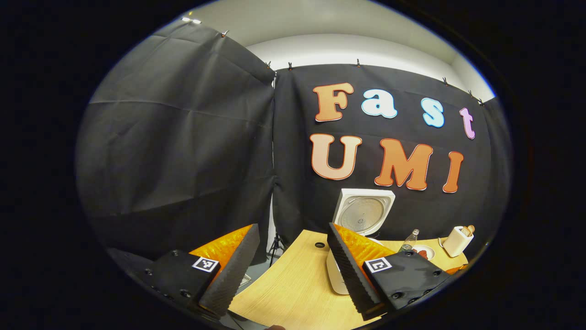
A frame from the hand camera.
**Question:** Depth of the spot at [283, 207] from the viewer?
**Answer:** It's 1067 millimeters away.

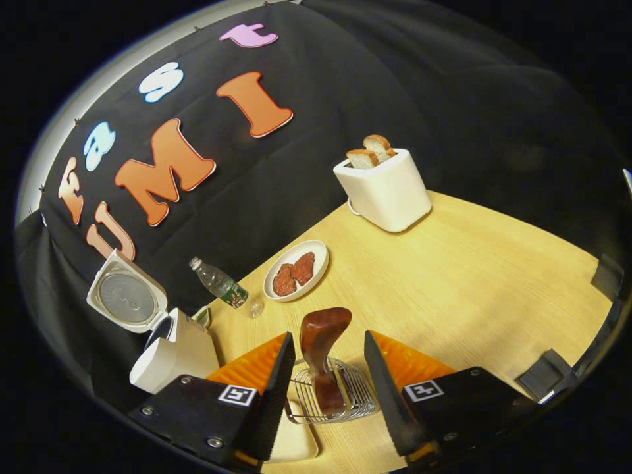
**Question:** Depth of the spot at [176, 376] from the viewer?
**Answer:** It's 225 millimeters away.

